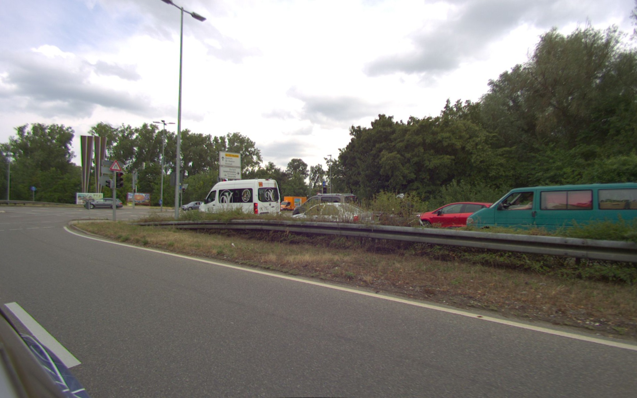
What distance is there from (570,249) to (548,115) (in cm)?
2978

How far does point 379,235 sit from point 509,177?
3287 centimetres

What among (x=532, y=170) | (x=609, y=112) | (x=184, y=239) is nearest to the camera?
(x=184, y=239)

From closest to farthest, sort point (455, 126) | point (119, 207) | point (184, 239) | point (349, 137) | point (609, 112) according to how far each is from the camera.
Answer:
point (184, 239)
point (609, 112)
point (455, 126)
point (349, 137)
point (119, 207)

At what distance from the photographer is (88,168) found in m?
58.1

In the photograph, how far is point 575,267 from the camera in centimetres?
556

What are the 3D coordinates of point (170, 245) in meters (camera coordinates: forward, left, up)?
(9.41, 4.07, -1.31)

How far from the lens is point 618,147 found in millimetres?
22247

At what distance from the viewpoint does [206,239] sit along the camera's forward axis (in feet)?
38.2

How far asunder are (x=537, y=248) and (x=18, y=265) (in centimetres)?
1101

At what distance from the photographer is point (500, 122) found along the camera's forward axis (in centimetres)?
3480

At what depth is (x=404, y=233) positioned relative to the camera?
717cm

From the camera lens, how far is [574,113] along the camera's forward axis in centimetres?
2751

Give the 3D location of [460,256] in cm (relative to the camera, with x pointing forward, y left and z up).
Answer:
(650, -289, -112)

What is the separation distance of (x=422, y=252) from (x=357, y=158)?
34.3m

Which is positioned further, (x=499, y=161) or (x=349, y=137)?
(x=349, y=137)

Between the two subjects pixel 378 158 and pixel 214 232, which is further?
pixel 378 158

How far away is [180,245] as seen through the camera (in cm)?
959

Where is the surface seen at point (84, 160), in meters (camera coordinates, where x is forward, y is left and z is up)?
(57.95, 40.04, 6.41)

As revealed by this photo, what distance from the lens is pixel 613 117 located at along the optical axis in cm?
2622

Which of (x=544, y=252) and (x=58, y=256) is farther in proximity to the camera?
(x=58, y=256)

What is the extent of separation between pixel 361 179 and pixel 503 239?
1313 inches

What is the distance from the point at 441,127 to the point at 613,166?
48.6 feet
